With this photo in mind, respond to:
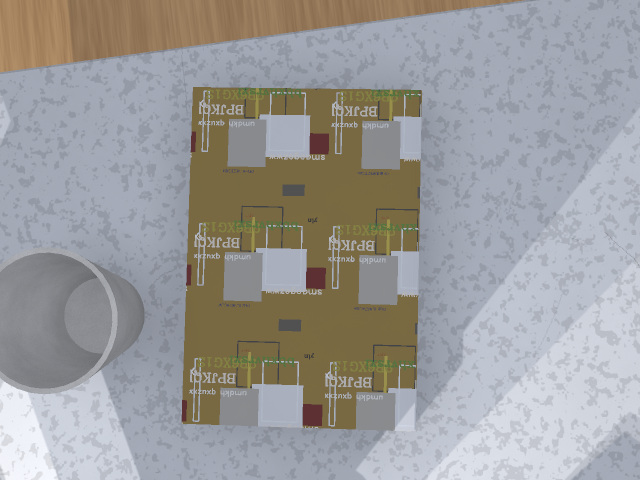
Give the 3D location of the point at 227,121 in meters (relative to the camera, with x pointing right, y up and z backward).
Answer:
(-0.060, 0.076, -0.558)

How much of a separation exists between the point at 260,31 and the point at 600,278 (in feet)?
2.56

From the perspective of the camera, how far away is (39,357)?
52.2 cm

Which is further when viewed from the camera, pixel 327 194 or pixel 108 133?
pixel 108 133

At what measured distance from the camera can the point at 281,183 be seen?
21.80 inches

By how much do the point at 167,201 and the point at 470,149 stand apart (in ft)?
0.68

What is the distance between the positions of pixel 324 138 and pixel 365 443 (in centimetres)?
20.1

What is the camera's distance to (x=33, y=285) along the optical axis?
0.52m

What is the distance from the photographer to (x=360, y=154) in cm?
55.2

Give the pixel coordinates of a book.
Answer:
(303,258)

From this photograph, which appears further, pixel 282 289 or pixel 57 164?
pixel 57 164

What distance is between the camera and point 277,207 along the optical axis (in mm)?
553

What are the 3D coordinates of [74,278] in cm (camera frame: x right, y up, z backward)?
(-15.9, -2.5, -56.1)

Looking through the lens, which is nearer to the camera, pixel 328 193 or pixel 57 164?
pixel 328 193

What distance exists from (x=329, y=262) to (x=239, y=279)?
5.8 centimetres

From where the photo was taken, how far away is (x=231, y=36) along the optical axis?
1.23m

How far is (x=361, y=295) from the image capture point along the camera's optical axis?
0.55 meters

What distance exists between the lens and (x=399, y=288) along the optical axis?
1.790ft
